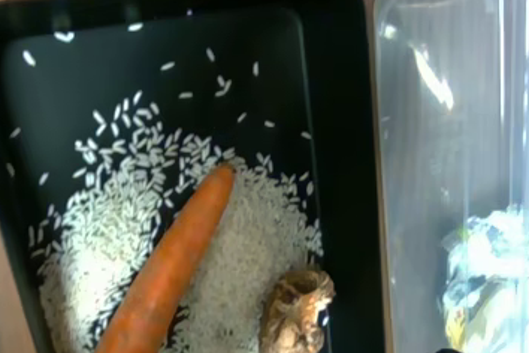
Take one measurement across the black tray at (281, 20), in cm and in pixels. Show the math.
Real size ≈ 19.1 cm
Opposite edges: (8, 250), (377, 213)
Size in pixels = √((377 - 8)² + (250 - 213)²) = 371 px
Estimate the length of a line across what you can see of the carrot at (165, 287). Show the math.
Real size ≈ 2.5 cm
Opposite edges: (138, 274), (182, 296)
Size in pixels = √((182 - 138)² + (296 - 274)²) = 49 px
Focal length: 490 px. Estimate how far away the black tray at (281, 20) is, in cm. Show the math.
Distance from the camera = focal length · real size / size in pixels = 490 · 19.1 / 371 = 25.2 cm
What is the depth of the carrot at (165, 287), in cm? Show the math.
Distance from the camera = focal length · real size / size in pixels = 490 · 2.5 / 49 = 25.0 cm
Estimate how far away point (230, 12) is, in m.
0.245
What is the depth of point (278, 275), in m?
0.289
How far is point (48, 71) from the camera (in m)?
0.217
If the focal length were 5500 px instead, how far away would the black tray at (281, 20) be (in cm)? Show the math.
Distance from the camera = focal length · real size / size in pixels = 5500 · 19.1 / 371 = 283.2 cm
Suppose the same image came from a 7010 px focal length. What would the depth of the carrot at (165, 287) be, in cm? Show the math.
Distance from the camera = focal length · real size / size in pixels = 7010 · 2.5 / 49 = 357.7 cm
